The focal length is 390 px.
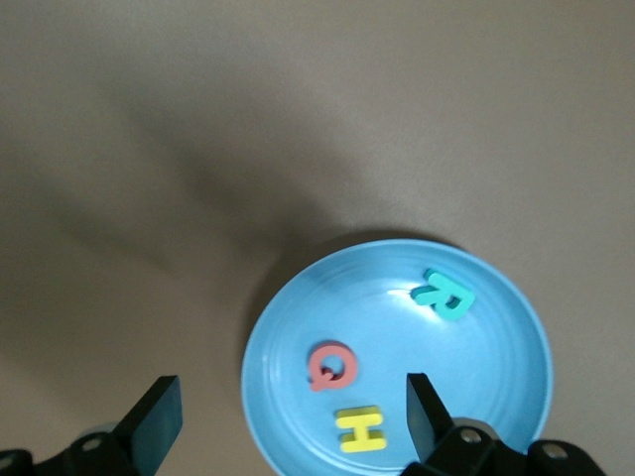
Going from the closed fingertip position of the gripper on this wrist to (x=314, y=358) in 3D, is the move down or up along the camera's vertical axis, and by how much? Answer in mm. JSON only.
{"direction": "down", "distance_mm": 20}

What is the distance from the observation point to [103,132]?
0.245m

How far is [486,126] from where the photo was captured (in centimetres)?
23.9

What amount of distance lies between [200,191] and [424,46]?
16.7 centimetres

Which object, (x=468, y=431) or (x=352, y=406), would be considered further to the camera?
(x=352, y=406)

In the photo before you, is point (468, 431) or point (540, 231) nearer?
point (468, 431)

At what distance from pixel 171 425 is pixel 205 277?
130 mm

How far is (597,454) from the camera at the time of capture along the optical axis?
0.277 meters

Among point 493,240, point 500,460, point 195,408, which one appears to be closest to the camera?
point 500,460

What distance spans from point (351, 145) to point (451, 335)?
14.3cm

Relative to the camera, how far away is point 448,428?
0.112 meters

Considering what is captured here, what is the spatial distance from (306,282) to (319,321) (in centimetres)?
3.5

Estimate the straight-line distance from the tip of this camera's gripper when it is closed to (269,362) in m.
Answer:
0.097

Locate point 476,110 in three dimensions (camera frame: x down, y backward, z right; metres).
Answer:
(-0.080, -0.238, 0.098)

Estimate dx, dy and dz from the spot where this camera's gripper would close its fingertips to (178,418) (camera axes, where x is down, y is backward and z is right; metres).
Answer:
(0.009, 0.018, -0.043)

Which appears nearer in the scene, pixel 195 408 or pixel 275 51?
pixel 275 51

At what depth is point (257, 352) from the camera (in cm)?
24.8

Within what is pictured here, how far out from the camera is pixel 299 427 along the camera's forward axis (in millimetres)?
269

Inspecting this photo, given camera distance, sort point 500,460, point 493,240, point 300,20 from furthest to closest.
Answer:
point 493,240
point 300,20
point 500,460

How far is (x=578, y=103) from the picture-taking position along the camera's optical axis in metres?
0.236

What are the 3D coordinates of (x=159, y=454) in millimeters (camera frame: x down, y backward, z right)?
(73, -128, -54)

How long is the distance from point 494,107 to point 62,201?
0.941 feet

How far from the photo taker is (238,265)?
0.848ft

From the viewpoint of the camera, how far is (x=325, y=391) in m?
0.267

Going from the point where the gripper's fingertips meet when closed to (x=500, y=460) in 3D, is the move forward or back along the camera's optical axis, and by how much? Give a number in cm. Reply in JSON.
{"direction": "back", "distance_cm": 6.5}

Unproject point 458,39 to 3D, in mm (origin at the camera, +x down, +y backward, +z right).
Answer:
(-122, -231, 85)

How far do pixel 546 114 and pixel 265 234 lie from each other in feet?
0.633
